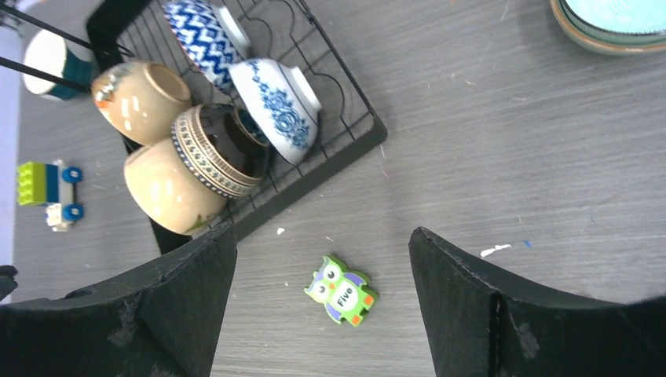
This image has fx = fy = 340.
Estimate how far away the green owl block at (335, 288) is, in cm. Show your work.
Actual size ≈ 6.8 cm
Opposite edges: (313, 274), (368, 310)
Size in pixels = √((368 - 313)² + (310 - 274)²) = 66 px
Distance from the camera = focal length · actual size / size in pixels = 340 · 6.8 / 66 = 35.0 cm
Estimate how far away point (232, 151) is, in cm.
33.6
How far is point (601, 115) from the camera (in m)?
0.294
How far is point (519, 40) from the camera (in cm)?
32.6
